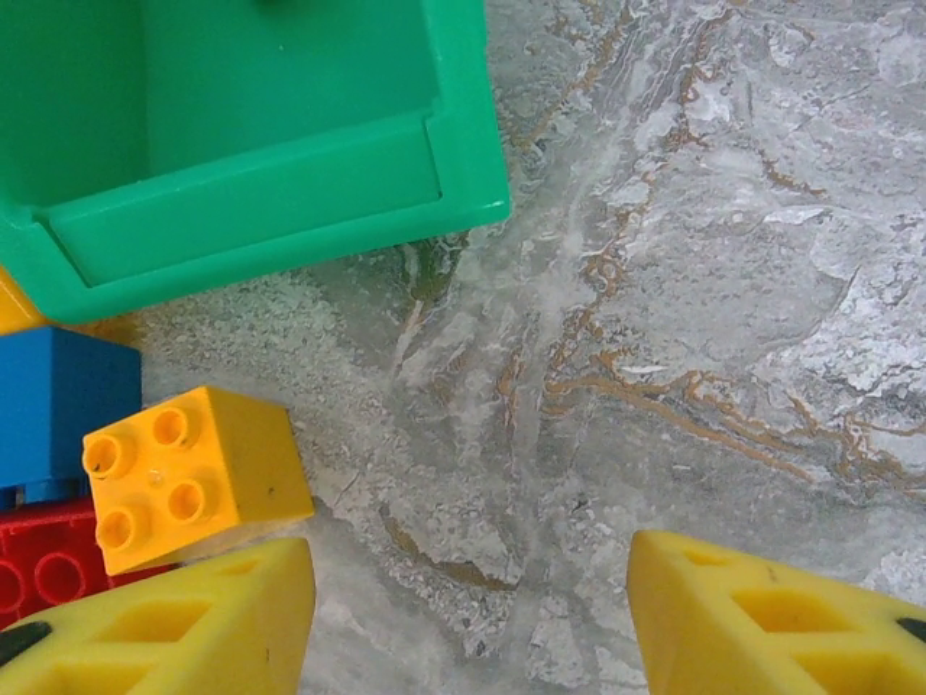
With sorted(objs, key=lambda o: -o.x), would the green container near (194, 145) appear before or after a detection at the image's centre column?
after

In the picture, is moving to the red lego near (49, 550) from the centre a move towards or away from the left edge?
towards

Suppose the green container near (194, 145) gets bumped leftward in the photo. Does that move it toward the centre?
no

